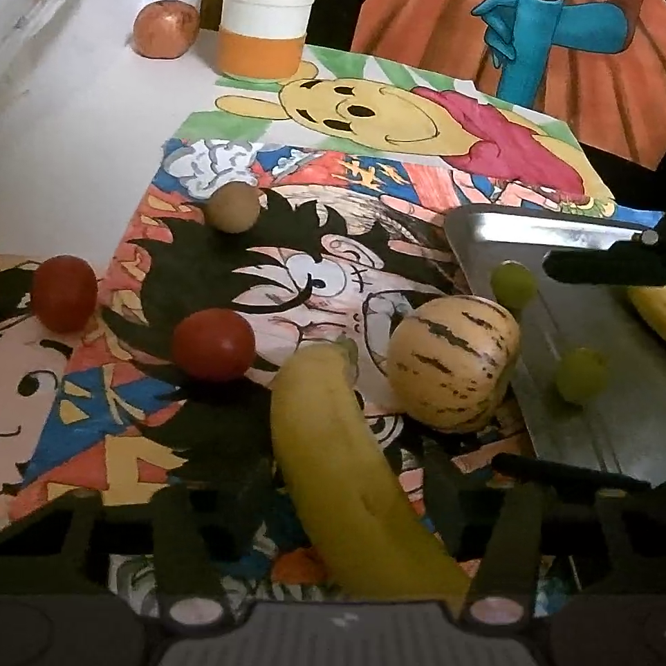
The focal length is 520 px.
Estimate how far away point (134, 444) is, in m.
0.173
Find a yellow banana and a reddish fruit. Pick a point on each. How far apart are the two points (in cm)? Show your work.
Yellow banana: at (359, 519), depth ≈ 14.5 cm
Reddish fruit: at (212, 341), depth ≈ 18.6 cm
Difference in the image plane ≈ 7.5 cm
Depth difference = 18.6 − 14.5 = 4.1 cm
Total distance = √(difference in the image plane² + depth difference²) = √(7.5² + 4.1²) = 8.5 cm
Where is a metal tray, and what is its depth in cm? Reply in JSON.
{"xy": [646, 428], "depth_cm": 23.3}
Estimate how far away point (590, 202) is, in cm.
34.7
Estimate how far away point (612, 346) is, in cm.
26.9
